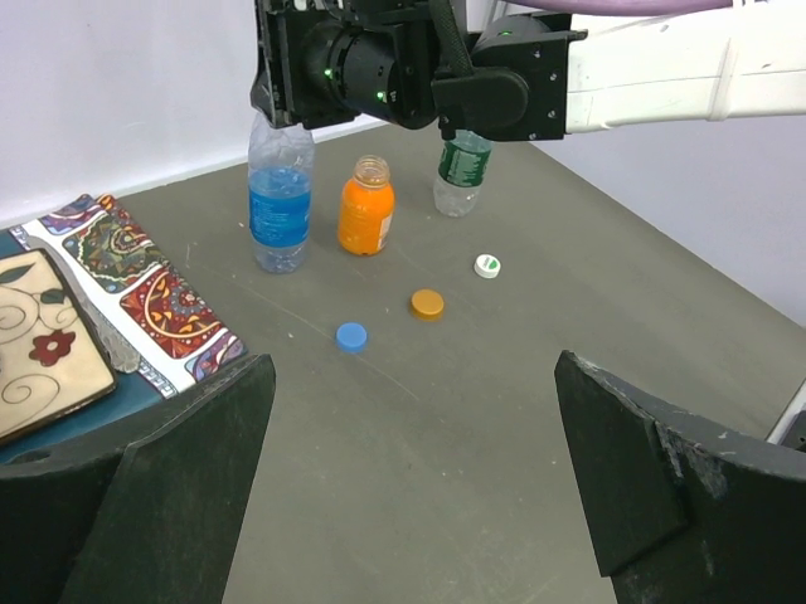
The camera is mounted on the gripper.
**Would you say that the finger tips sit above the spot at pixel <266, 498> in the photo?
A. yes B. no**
A

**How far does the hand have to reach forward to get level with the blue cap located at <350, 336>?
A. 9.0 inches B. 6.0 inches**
A

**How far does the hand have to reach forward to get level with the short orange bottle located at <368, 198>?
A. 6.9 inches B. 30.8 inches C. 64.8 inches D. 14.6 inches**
D

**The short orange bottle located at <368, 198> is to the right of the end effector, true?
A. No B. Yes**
A

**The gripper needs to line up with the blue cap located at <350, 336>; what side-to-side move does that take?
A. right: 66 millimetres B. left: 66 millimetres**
B

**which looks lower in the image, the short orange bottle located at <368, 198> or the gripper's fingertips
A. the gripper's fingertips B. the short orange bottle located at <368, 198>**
A

